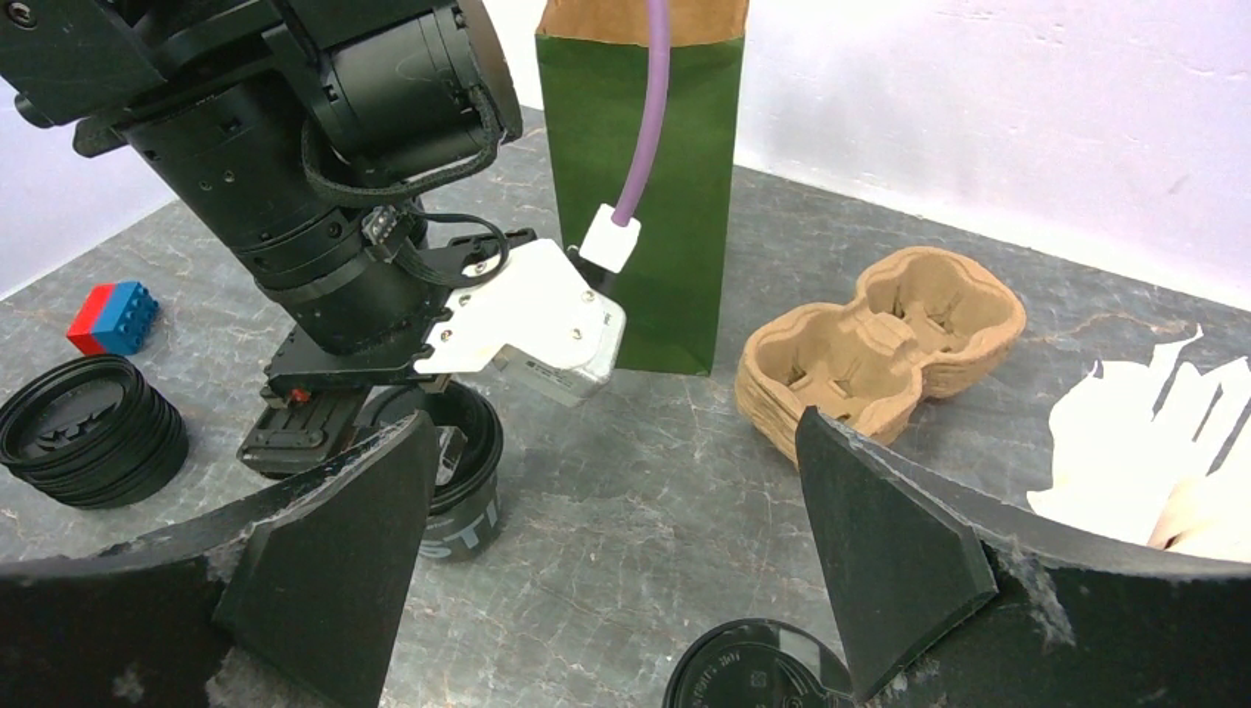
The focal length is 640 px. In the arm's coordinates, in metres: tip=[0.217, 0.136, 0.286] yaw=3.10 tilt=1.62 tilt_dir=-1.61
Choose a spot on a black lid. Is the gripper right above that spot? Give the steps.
Black lid: pixel (93, 434)
Going straight down, the gripper lands: below the picture
Offset right in the picture ~ -0.347 m
Offset up in the picture ~ 0.148 m
Picture right, in the arm's axes = (cos(yaw), sin(yaw)) = (cos(3.10), sin(3.10)) = (-0.999, 0.042)
Picture up, in the arm's axes = (-sin(yaw), cos(yaw)) = (-0.042, -0.999)
Move = offset right * picture right + offset up * picture up = -0.347 * (-0.999, 0.042) + 0.148 * (-0.042, -0.999) = (0.340, -0.162) m
New position = tip + move = (0.217, 0.136) + (0.340, -0.162) = (0.557, -0.026) m
Length of the move = sqrt(0.340**2 + (-0.162)**2) = 0.377 m
Lined up (within 0.02 m)? 0.377 >= 0.02, so no
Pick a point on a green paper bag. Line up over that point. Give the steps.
Green paper bag: pixel (674, 325)
Going straight down, the gripper lands: below the picture
Offset right in the picture ~ 0.035 m
Offset up in the picture ~ 0.250 m
Picture right, in the arm's axes = (cos(yaw), sin(yaw)) = (cos(3.10), sin(3.10)) = (-0.999, 0.042)
Picture up, in the arm's axes = (-sin(yaw), cos(yaw)) = (-0.042, -0.999)
Move = offset right * picture right + offset up * picture up = 0.035 * (-0.999, 0.042) + 0.250 * (-0.042, -0.999) = (-0.045, -0.248) m
New position = tip + move = (0.217, 0.136) + (-0.045, -0.248) = (0.172, -0.112) m
Length of the move = sqrt((-0.045)**2 + (-0.248)**2) = 0.252 m
Lined up before the move (within 0.02 m)? 0.252 >= 0.02, so no
